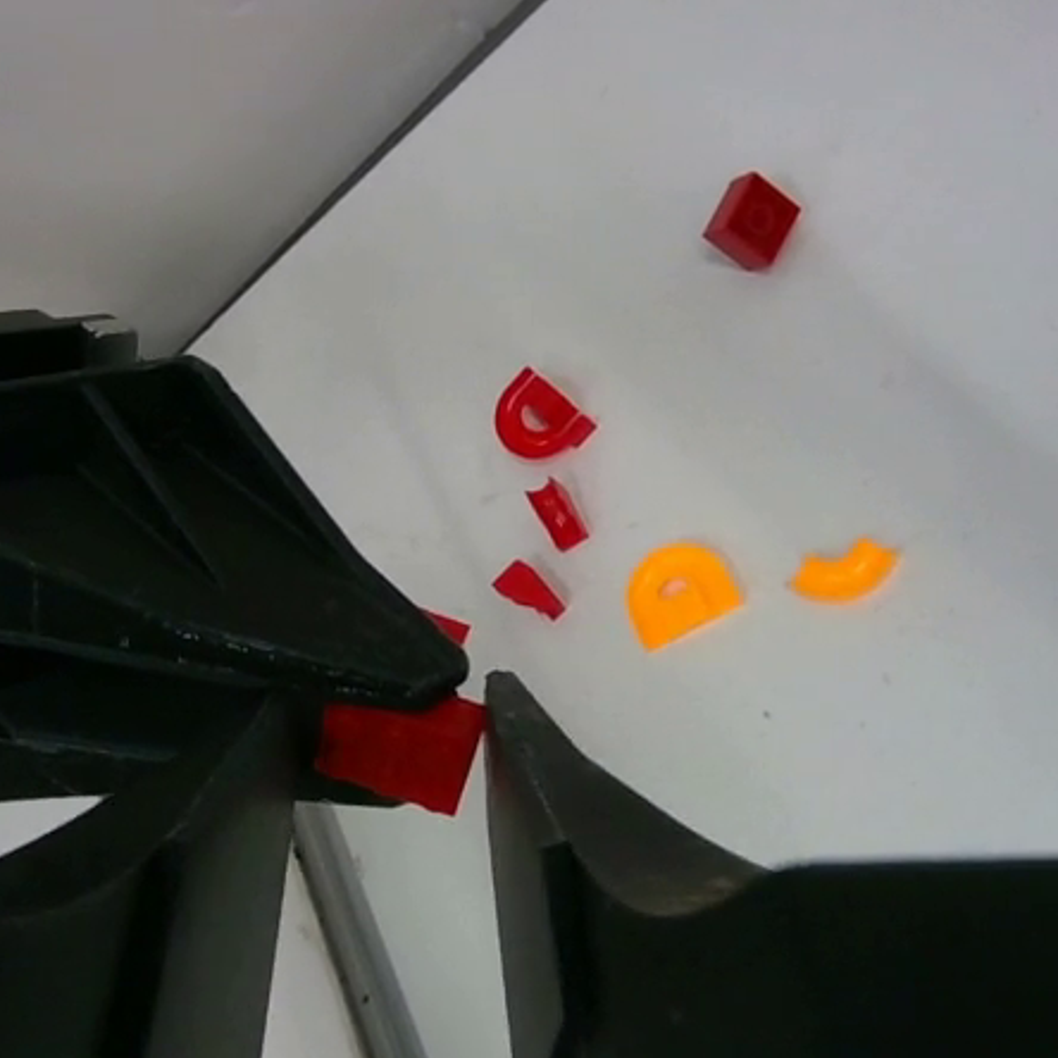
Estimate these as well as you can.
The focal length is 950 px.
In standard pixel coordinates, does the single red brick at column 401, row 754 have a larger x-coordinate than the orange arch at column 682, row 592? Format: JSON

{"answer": "no"}

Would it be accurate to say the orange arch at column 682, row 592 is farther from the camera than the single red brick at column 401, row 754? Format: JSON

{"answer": "yes"}

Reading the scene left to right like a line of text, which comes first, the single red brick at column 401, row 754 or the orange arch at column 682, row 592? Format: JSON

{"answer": "the single red brick"}

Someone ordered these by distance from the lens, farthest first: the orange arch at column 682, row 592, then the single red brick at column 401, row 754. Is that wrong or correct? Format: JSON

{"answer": "correct"}

